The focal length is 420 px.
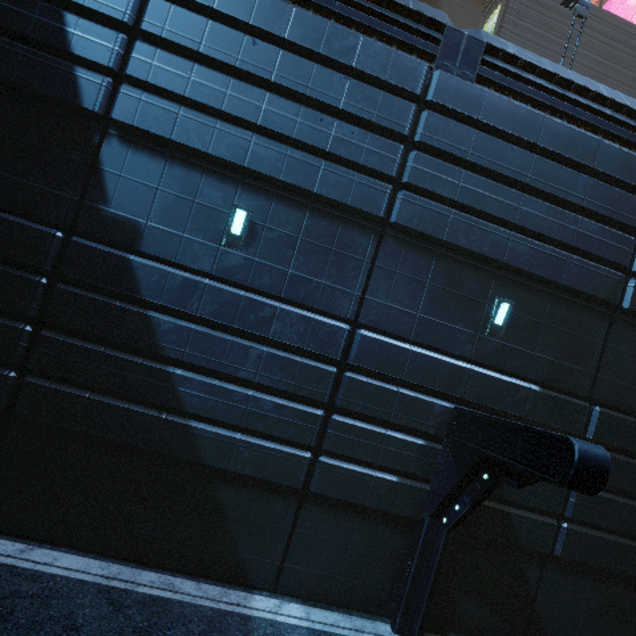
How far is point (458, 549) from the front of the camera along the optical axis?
926 cm

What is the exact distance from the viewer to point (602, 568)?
9631 millimetres

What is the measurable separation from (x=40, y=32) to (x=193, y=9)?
2936 millimetres

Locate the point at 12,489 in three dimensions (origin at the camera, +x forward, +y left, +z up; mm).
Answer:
(7888, 5923, -3337)

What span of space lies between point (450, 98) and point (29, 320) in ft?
32.5

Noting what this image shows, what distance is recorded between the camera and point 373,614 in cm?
893

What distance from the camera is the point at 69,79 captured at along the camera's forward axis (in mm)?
8503

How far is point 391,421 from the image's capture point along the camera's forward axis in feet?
29.6

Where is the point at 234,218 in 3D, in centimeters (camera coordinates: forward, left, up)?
(895, 173, 201)

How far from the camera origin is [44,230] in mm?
8197

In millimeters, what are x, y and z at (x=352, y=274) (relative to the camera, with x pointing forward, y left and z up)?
(9353, -741, 910)

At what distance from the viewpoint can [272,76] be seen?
9173mm

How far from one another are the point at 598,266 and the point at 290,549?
948 cm

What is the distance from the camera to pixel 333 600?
28.6ft

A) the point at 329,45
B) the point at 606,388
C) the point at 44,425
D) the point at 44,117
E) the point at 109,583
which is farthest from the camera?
the point at 606,388

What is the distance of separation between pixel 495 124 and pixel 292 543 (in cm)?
1023

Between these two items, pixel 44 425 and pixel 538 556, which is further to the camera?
pixel 538 556

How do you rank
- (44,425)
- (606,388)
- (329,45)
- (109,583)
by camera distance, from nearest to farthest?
(109,583), (44,425), (329,45), (606,388)

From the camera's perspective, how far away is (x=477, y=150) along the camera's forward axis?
32.2ft

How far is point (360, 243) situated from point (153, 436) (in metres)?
5.88

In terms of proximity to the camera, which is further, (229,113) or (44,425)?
(229,113)

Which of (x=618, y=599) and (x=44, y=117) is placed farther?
(x=618, y=599)

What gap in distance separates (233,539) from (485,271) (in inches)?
318
